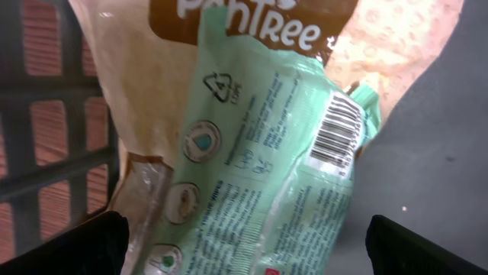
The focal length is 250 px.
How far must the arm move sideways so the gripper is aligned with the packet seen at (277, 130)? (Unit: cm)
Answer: About 1.2 cm to the right, I think.
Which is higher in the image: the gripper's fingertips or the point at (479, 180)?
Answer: In the image, the point at (479, 180) appears higher than the gripper's fingertips.
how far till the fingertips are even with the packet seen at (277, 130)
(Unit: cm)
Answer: Something like 0.6 cm.
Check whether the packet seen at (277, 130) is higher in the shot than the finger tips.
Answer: Yes.
